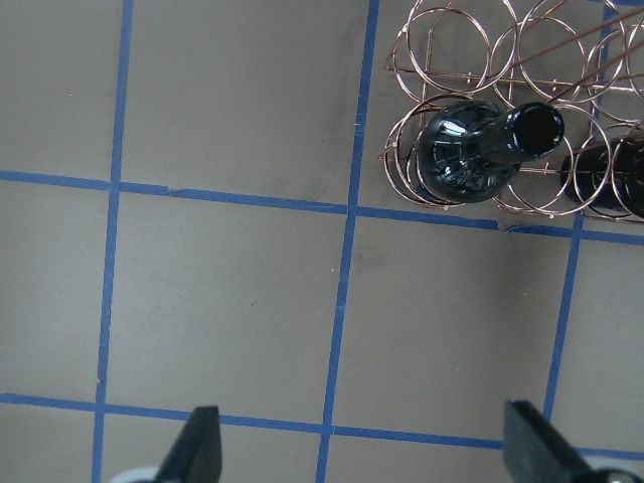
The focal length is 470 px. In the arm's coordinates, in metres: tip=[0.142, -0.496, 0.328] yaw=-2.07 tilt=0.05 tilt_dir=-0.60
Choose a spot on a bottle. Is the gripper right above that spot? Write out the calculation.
Bottle: pixel (475, 145)
Spot straight below the gripper: (335, 282)
Gap right in the picture ≈ 0.080 m
Gap up in the picture ≈ 0.110 m
Picture right, in the arm's axes = (cos(yaw), sin(yaw)) = (cos(-2.07), sin(-2.07)) = (-0.479, -0.878)
Picture up, in the arm's axes = (-sin(yaw), cos(yaw)) = (0.878, -0.479)
Move = gap right × picture right + gap up × picture up = 0.080 × (-0.479, -0.878) + 0.110 × (0.878, -0.479) = (0.058, -0.123) m
New position = tip + move = (0.142, -0.496) + (0.058, -0.123) = (0.200, -0.619) m
Distance to move = √(0.058² + (-0.123)²) = 0.136 m
Lined up (within 0.02 m)? 0.136 ≥ 0.02, so no
